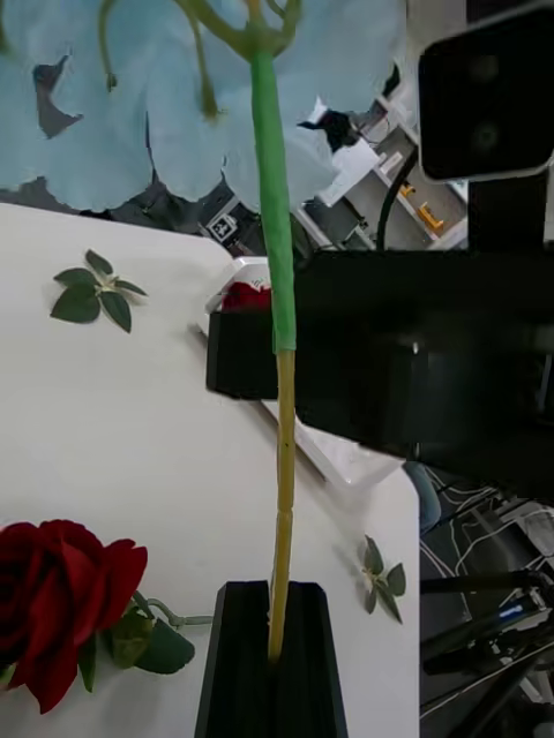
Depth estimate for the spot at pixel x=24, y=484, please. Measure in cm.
31.0 cm
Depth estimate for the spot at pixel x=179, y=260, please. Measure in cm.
78.4 cm
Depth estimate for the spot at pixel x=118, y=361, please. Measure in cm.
47.6 cm
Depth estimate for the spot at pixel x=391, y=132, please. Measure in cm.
539.4 cm
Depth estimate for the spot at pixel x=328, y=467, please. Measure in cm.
63.0 cm
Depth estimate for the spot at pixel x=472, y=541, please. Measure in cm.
379.7 cm
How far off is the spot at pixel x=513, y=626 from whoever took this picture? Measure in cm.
104.4 cm
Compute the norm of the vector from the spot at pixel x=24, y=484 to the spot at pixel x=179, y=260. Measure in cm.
54.6 cm
